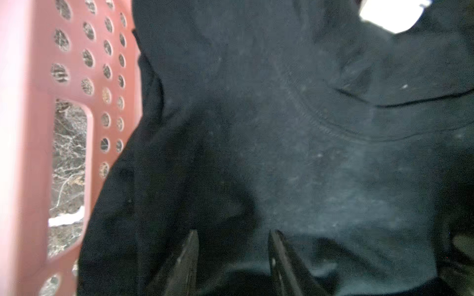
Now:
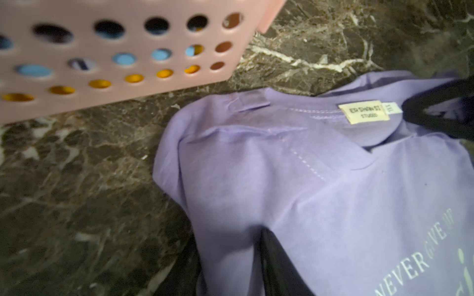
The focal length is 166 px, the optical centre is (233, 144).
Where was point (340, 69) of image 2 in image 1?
out of view
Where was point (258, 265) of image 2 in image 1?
moved
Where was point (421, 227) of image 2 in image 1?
out of view
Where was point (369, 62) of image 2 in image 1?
out of view
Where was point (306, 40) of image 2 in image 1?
out of view
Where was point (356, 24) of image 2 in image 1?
out of view
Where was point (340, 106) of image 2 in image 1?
out of view
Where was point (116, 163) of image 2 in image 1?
out of view
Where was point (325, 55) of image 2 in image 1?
out of view
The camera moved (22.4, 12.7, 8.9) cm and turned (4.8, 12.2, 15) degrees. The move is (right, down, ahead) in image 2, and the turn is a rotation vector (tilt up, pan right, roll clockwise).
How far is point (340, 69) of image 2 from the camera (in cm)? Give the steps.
In image 1: out of view, so can't triangulate
Estimated depth ~ 15.7 cm
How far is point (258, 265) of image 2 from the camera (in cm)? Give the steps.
In image 1: it moved, so can't triangulate
Estimated depth ~ 8.4 cm
